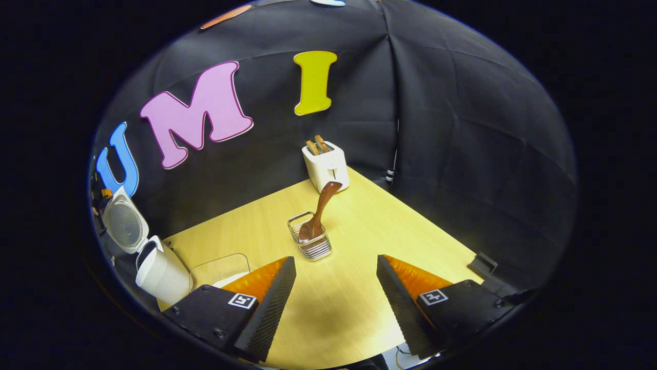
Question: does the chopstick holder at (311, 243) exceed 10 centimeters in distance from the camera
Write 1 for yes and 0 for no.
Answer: 1

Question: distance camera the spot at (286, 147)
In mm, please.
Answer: approximately 611 millimeters

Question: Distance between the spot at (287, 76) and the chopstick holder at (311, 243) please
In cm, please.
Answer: approximately 55.6 centimeters

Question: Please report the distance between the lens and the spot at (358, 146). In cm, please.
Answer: approximately 73.9 centimeters

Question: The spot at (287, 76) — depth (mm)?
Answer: approximately 398 millimeters

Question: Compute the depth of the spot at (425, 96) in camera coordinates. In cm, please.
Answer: approximately 45.1 centimeters

